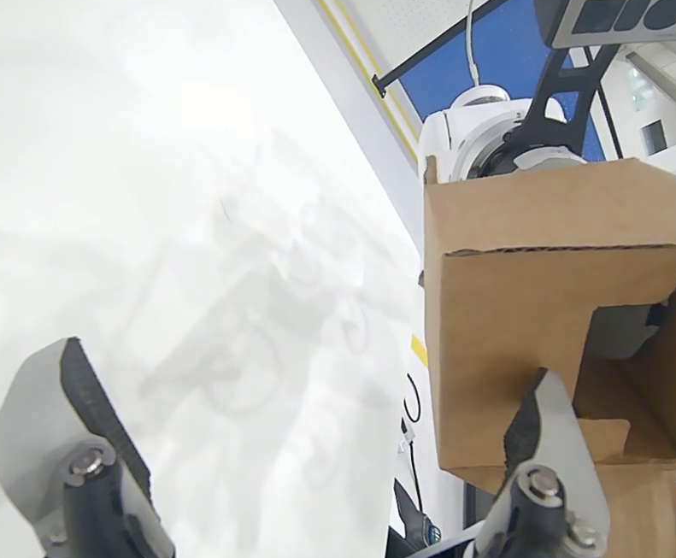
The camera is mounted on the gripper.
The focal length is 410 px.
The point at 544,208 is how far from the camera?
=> 12.6 cm
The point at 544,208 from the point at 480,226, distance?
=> 2.3 cm
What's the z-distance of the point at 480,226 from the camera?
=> 12.0 cm
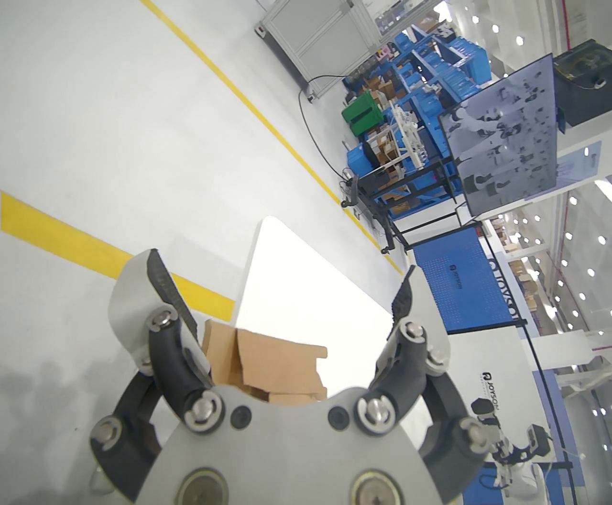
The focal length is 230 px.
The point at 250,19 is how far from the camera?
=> 222.6 cm
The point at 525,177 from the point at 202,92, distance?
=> 297.6 cm
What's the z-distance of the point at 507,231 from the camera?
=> 444.1 cm
